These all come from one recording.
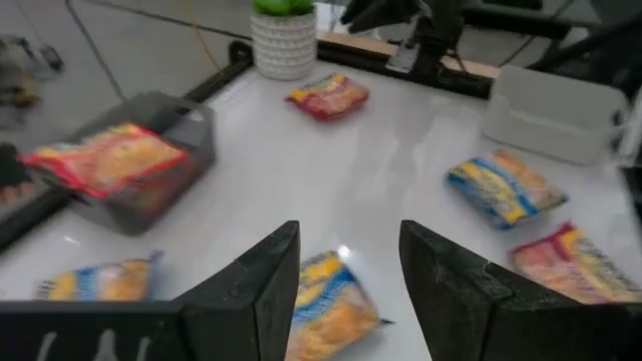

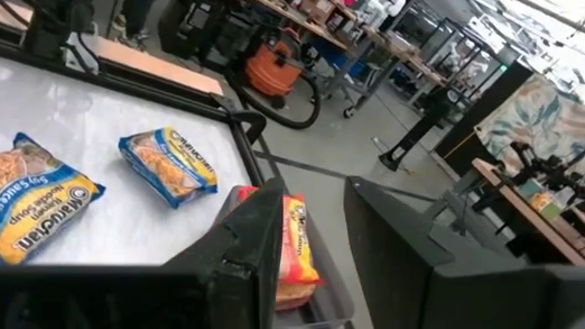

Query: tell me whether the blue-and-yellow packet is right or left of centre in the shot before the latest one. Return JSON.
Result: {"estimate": "right"}
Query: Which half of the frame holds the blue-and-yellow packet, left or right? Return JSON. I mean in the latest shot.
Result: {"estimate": "left"}
